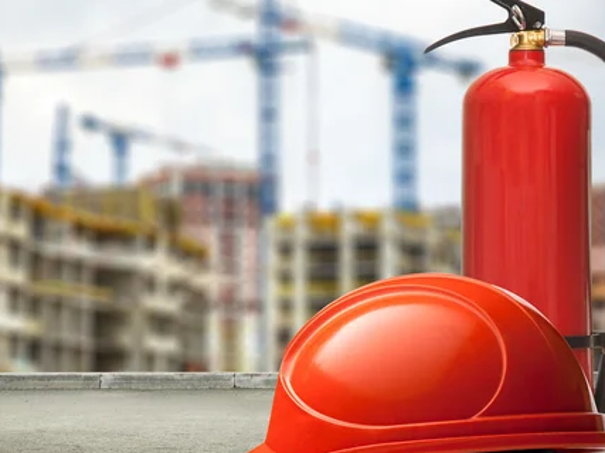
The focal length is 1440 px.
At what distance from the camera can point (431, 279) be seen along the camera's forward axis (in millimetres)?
5082

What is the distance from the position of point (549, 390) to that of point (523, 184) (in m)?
1.13

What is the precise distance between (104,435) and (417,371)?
2.38m

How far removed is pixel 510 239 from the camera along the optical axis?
229 inches

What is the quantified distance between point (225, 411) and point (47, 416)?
101 centimetres

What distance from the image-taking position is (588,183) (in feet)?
19.5

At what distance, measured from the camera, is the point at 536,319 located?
198 inches

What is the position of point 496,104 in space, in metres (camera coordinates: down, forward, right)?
(-0.50, 5.90, 0.79)

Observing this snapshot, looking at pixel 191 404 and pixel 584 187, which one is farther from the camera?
pixel 191 404

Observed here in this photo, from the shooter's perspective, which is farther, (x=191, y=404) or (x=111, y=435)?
(x=191, y=404)

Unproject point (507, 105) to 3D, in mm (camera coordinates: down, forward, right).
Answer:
(-493, 5881, 836)

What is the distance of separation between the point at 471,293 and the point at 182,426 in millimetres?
2577

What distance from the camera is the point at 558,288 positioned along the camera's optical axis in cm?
584

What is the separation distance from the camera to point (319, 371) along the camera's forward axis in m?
4.96

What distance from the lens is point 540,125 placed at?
5842mm

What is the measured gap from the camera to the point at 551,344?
4.99m

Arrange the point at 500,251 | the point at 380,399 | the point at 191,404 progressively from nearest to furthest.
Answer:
1. the point at 380,399
2. the point at 500,251
3. the point at 191,404

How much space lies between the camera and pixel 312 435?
4.91m

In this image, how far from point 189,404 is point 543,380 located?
386 cm

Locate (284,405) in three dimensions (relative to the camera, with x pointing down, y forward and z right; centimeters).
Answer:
(63, 505, -6)

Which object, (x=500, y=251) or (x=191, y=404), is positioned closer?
(x=500, y=251)

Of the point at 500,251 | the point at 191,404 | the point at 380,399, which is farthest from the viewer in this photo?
the point at 191,404

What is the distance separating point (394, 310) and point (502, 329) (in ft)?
1.21
